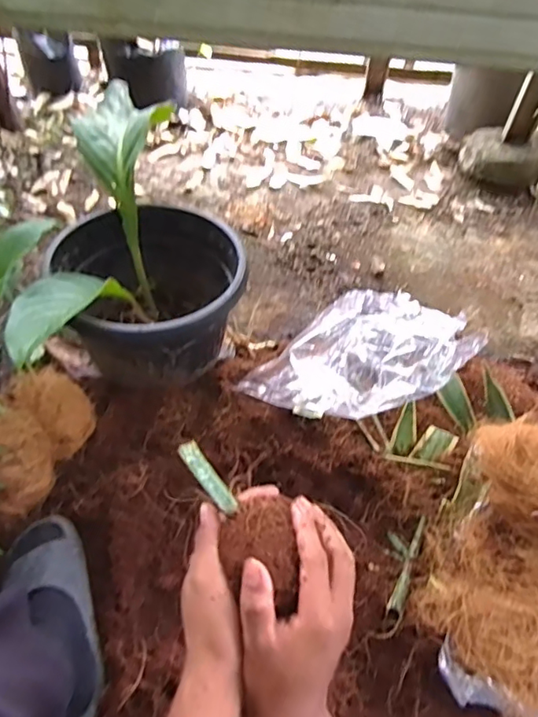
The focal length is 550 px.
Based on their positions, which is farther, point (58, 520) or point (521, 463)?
point (58, 520)

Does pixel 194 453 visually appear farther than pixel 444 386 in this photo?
No

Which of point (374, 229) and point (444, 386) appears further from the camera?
point (374, 229)

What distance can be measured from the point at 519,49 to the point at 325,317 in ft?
1.90

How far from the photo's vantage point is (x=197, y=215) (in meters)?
1.01

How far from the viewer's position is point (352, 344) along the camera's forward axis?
104.8 centimetres

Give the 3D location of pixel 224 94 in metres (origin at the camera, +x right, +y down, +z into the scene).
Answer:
(-0.149, -0.886, 1.839)

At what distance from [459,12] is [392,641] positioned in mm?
734

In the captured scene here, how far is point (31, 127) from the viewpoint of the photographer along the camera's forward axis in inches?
63.39

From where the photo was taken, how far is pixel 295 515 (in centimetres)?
41.9

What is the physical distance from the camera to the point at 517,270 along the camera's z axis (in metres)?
1.34

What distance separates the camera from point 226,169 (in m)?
1.55

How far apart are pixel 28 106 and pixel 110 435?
4.154 ft

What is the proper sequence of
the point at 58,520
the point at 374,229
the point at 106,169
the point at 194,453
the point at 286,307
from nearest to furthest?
the point at 194,453
the point at 58,520
the point at 106,169
the point at 286,307
the point at 374,229

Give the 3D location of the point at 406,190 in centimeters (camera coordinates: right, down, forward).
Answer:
(38.3, -46.9, 153.0)

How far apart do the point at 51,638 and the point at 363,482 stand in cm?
48.8

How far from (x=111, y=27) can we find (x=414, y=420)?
0.72 m

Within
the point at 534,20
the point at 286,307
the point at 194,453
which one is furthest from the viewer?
the point at 286,307

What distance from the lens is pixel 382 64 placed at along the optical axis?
1753 mm

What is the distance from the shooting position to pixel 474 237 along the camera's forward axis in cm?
141.5

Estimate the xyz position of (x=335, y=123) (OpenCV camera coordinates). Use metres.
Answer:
(0.209, -0.739, 1.725)

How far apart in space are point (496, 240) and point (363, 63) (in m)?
0.84

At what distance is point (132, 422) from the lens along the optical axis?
952mm
